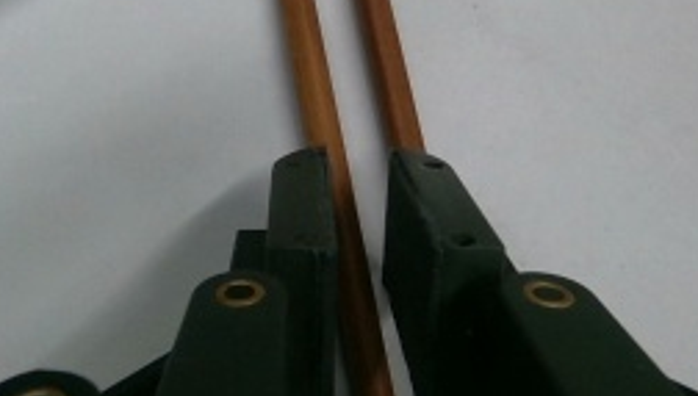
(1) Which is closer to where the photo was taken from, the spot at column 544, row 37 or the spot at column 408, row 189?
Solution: spot at column 408, row 189
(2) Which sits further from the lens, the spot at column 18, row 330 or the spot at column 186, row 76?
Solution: spot at column 186, row 76
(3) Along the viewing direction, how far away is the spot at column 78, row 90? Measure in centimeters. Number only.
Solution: 11.5
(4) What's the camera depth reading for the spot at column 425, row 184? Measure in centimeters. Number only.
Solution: 8.7
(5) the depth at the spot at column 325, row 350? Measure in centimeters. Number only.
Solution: 7.8
